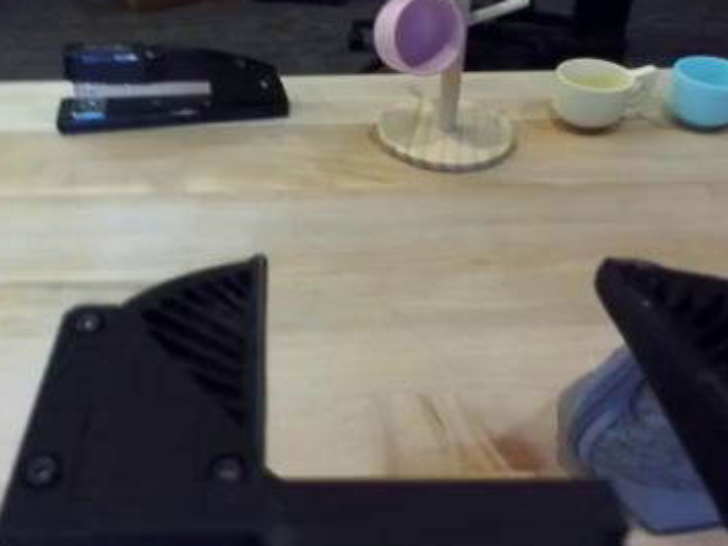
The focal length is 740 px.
### From end to end, how long is the black stapler at <146, 86>?
Around 163 millimeters

### With the gripper opened to 140 millimeters, will the black stapler at <146, 86> fit between the fingers?
Yep

### What's the camera depth reading for the black stapler at <146, 86>?
Around 585 millimeters

